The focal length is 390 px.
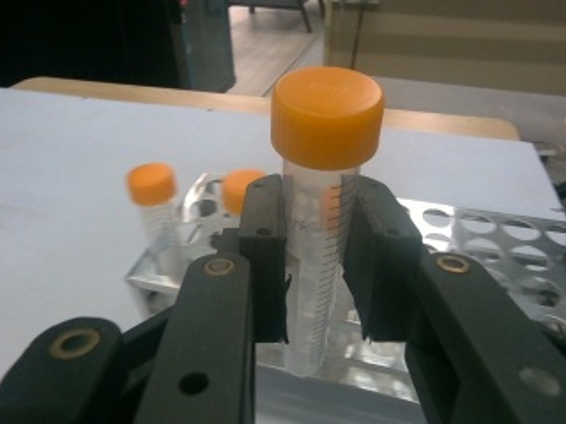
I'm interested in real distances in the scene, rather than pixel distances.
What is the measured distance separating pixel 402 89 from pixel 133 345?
2.44 metres

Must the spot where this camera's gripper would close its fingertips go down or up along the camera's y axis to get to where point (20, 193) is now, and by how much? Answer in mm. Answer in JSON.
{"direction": "up", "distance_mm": 25}

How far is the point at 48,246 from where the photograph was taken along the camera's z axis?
0.32 metres

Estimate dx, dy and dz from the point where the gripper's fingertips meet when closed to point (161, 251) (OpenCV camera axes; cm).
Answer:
(-7.0, 1.3, 8.1)

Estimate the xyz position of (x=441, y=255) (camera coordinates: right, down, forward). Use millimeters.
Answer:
(32, 9, 77)

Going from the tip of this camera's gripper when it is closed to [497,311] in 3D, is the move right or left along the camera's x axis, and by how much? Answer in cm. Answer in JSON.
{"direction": "right", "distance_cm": 2.4}

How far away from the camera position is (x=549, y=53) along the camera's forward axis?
1300mm

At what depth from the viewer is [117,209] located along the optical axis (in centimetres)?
36.0

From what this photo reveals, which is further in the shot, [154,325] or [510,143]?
[510,143]

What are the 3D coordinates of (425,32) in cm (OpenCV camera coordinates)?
(52.1, -65.7, 139.3)

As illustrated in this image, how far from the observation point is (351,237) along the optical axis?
0.296ft

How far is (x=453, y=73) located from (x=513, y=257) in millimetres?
1456

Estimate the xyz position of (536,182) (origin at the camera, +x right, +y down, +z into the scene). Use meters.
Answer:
(0.251, -0.029, 0.376)

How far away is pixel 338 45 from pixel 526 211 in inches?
53.17

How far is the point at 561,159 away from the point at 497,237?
187.7 cm

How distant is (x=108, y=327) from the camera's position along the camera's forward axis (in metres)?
0.06

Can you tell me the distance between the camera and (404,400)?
0.667ft

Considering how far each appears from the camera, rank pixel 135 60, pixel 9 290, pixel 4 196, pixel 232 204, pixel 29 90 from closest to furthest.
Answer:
pixel 232 204 < pixel 9 290 < pixel 4 196 < pixel 29 90 < pixel 135 60

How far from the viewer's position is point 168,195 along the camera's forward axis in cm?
17.5

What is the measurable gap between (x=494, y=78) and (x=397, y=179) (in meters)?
1.30

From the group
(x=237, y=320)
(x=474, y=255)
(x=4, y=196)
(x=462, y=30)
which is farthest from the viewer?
(x=462, y=30)

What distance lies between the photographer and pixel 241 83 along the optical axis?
242.6 cm

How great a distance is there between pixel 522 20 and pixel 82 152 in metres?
1.45

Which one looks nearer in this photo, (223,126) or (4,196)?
(4,196)

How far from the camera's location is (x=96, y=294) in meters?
0.28

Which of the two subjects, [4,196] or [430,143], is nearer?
[4,196]

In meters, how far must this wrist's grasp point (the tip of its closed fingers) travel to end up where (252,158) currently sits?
0.32
